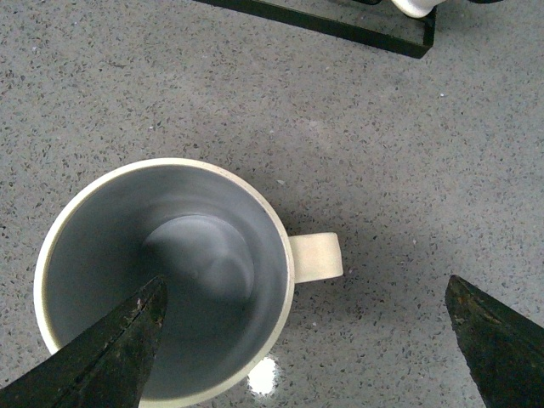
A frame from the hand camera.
Operator: so is the ribbed cream cup near (x=170, y=246) left of the tool tip or what
Return JSON.
Robot: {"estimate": true}
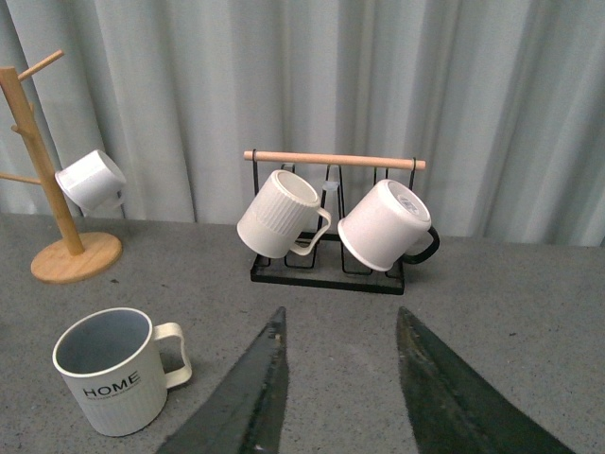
Operator: so is the cup left of the tool tip or what
Return JSON.
Robot: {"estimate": true}
